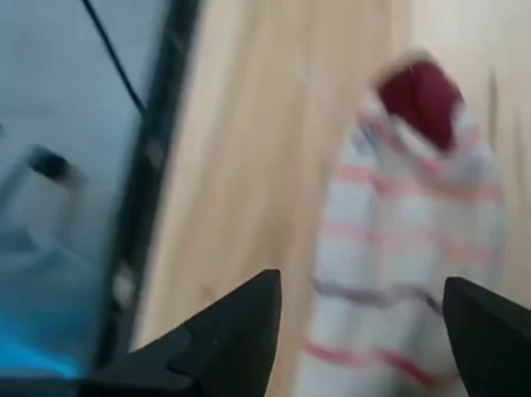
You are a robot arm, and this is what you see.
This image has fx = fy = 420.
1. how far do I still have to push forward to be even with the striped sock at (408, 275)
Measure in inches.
About 1.5 inches.
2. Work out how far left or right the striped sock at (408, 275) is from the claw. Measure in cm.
2.0 centimeters right.
